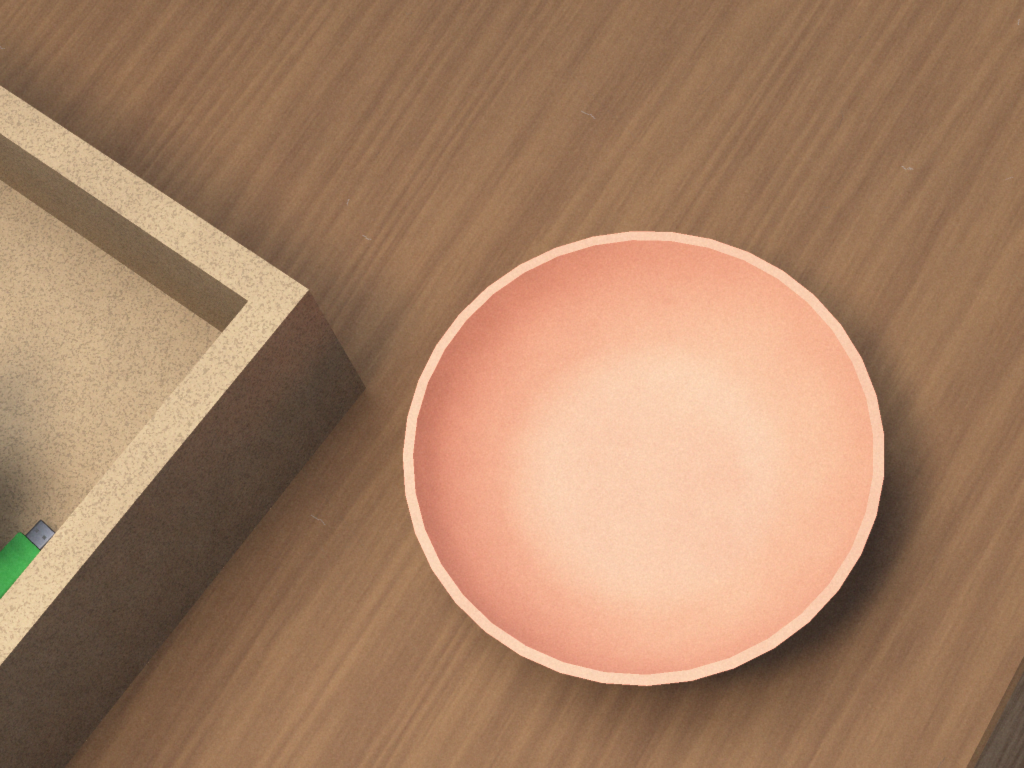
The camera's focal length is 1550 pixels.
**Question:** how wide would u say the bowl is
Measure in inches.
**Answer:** 5.4 inches

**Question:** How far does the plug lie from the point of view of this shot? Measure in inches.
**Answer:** 19.1 inches

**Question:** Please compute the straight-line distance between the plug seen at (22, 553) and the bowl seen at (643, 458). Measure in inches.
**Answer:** 7.7 inches

